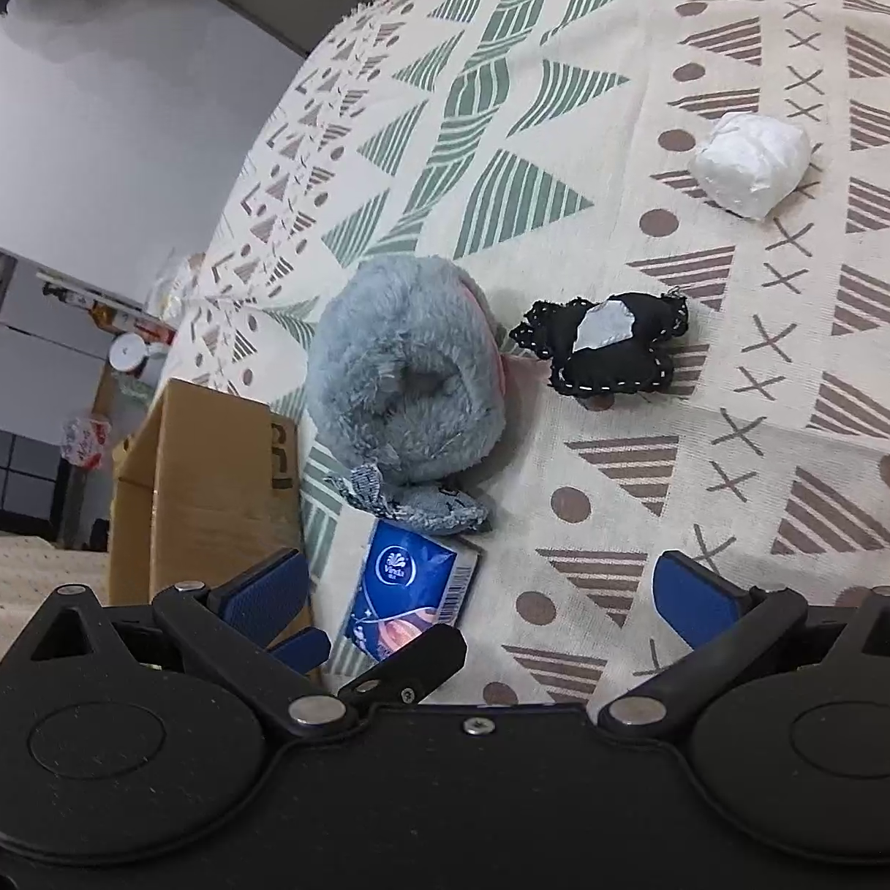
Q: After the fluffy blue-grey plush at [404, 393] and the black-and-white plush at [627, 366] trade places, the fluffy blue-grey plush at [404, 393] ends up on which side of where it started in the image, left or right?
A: right
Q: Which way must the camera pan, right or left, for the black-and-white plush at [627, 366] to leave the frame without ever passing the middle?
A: left
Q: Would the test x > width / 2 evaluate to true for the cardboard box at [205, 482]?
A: no
